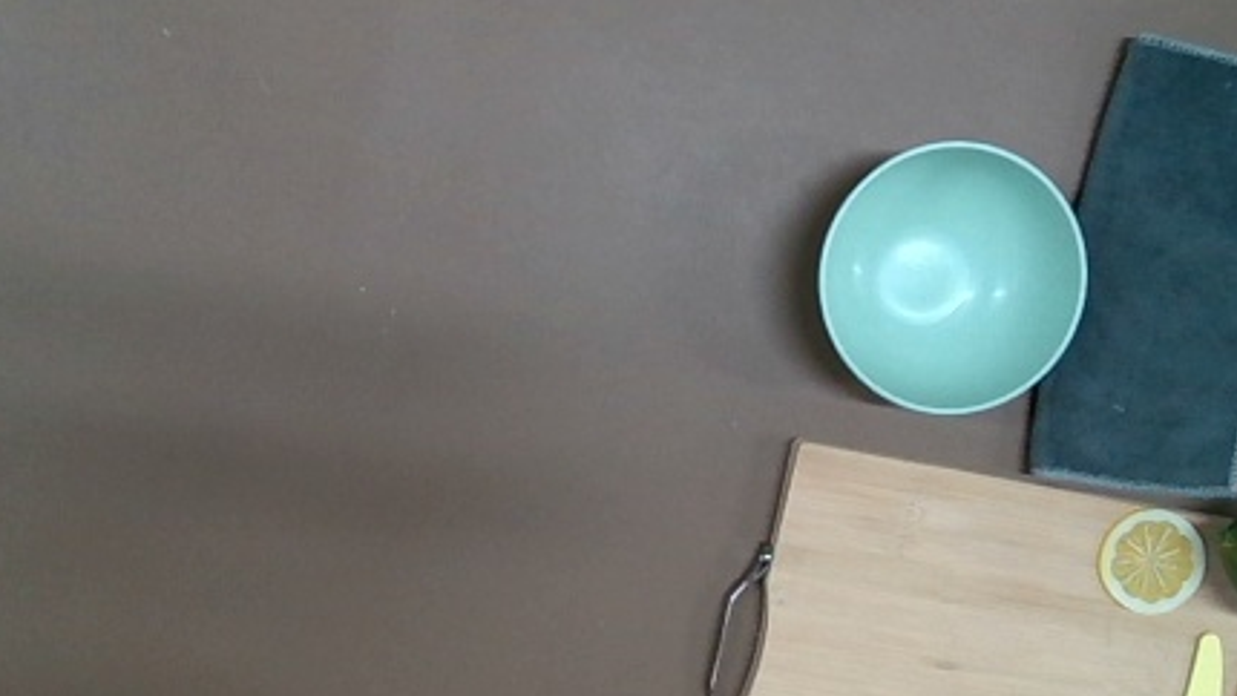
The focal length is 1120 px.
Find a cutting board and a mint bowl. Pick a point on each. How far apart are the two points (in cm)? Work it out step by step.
Cutting board: at (979, 657), depth ≈ 60.3 cm
Mint bowl: at (950, 277), depth ≈ 58.1 cm
Gap in the image plane ≈ 20.6 cm
Depth gap = 60.3 - 58.1 = 2.2 cm
Straight-line distance = sqrt(gap in the image plane^2 + depth gap^2) = sqrt(20.6^2 + 2.2^2) = 20.7 cm
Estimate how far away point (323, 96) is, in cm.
56.9
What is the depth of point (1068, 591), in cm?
60.2
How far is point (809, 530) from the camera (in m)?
0.592
